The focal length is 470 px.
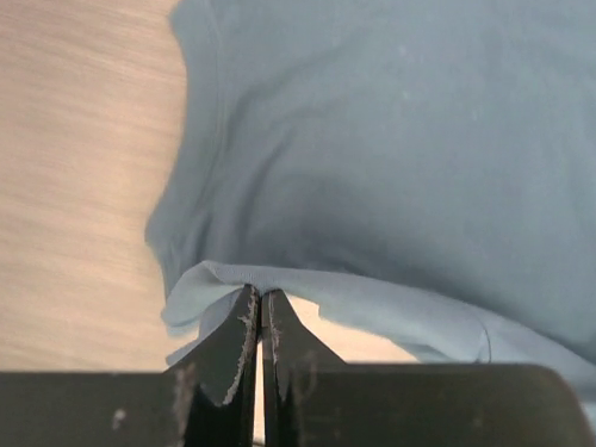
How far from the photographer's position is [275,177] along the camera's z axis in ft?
1.183

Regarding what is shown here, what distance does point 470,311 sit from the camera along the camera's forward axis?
369 mm

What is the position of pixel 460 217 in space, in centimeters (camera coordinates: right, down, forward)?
(12.6, -0.4, 36.9)

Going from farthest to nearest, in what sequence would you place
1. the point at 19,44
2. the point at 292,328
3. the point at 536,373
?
the point at 19,44 > the point at 292,328 > the point at 536,373

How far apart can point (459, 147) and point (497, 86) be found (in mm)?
52

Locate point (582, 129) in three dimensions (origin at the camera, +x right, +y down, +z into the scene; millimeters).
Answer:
(216, -71, 366)

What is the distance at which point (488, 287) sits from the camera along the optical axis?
37.6 centimetres

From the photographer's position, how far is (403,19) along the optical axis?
352mm

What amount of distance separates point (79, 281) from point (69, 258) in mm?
20

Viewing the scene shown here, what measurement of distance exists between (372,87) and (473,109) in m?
0.078

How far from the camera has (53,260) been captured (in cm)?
36.1

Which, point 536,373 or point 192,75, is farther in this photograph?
point 192,75

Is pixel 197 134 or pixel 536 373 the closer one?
pixel 536 373

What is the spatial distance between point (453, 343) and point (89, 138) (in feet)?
1.047

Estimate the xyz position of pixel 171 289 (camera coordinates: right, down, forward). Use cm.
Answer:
(-10.0, 5.2, 36.3)

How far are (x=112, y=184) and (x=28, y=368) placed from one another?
0.563 feet

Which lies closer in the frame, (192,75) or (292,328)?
(292,328)

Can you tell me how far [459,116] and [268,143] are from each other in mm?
146

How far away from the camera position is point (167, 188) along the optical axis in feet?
1.177

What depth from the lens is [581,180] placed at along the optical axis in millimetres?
370

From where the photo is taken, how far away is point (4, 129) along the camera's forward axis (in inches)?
13.73

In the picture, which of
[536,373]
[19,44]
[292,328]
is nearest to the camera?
[536,373]

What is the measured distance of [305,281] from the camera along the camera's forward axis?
35.6cm
